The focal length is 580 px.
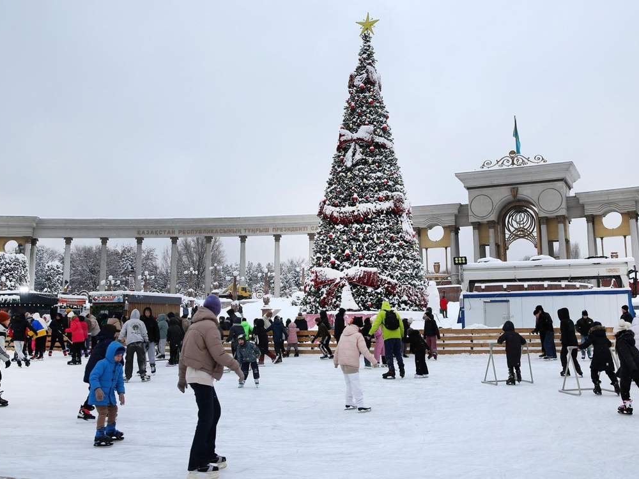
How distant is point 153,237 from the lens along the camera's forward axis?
55.1 meters

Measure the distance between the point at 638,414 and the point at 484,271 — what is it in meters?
27.5

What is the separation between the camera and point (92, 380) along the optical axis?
279 inches

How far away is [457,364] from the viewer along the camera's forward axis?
16.7m

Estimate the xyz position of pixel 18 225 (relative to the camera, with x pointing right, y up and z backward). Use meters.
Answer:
(-27.59, 1.26, -54.34)

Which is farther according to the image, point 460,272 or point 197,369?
point 460,272

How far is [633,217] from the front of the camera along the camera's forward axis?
146 ft

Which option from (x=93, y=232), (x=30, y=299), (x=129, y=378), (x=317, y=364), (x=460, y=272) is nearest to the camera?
(x=129, y=378)

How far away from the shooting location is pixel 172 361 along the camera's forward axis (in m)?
18.0

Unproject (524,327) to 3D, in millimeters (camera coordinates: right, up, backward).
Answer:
(8552, -3656, -23794)

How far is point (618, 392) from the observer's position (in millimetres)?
9482

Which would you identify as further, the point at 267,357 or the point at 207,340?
the point at 267,357

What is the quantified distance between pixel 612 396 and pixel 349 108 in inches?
793

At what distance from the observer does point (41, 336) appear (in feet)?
65.8

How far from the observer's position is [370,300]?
84.3 ft

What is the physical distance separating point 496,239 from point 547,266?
1239 cm

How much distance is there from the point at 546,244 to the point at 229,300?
26704 mm

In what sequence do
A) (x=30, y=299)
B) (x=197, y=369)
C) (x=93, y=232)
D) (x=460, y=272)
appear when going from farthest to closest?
1. (x=93, y=232)
2. (x=460, y=272)
3. (x=30, y=299)
4. (x=197, y=369)

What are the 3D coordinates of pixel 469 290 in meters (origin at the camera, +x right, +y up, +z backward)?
(9.65, -3.30, -36.79)

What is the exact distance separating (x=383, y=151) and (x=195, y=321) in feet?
73.3

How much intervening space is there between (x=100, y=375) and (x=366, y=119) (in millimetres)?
21950

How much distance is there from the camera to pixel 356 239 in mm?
26359

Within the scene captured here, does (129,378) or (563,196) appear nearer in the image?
(129,378)
